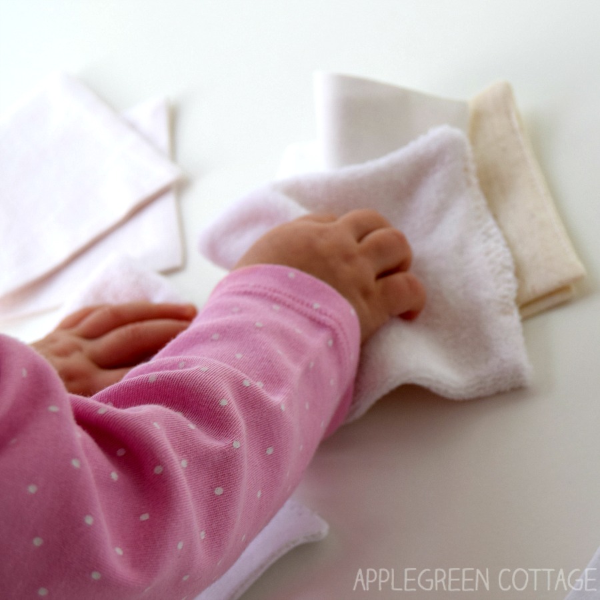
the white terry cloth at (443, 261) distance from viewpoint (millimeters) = 441
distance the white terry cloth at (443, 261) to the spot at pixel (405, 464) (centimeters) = 9
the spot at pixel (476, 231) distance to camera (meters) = 0.44
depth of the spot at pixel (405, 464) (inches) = 16
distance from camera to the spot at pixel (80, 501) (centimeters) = 31
